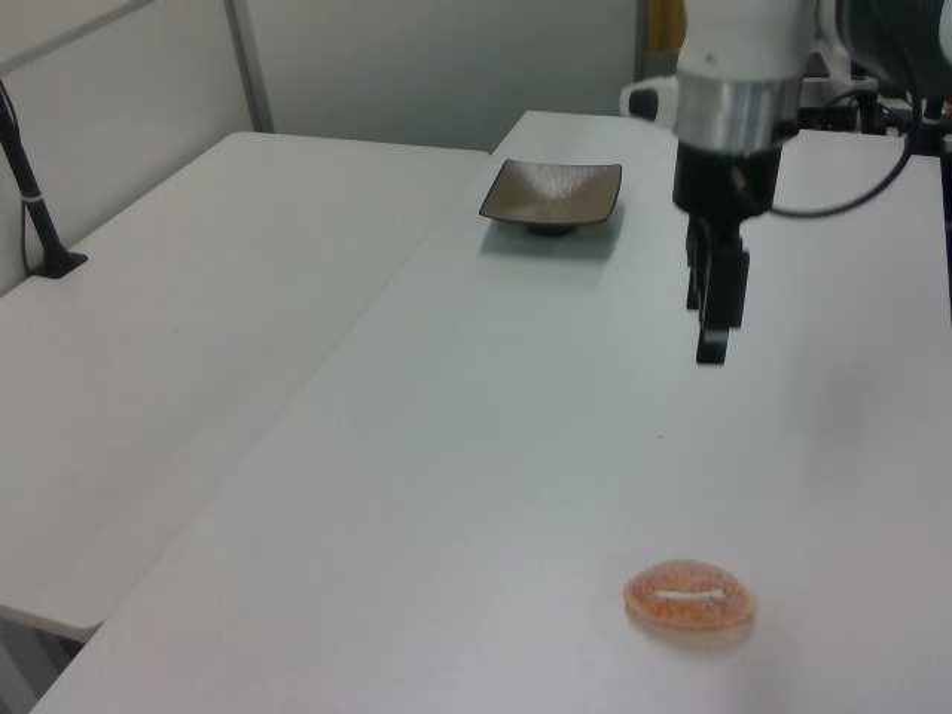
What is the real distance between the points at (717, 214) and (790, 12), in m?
0.145
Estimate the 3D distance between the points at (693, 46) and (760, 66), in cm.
4.9
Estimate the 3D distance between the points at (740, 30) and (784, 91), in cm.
5.4
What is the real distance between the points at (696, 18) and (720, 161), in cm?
10.0
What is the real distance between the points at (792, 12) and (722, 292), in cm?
19.2
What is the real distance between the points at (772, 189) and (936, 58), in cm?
15.4
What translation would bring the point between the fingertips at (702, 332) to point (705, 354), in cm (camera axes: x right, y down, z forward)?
-1.1, 1.9, -5.3
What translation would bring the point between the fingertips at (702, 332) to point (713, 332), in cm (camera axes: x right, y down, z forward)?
-0.8, 0.2, -6.4
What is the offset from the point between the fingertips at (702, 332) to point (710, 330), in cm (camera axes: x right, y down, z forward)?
-1.0, 0.1, -6.5
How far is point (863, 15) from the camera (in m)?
0.565
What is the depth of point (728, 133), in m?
0.628
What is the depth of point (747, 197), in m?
0.658
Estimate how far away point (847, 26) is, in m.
0.588
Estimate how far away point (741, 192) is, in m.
0.656
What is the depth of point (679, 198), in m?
0.685
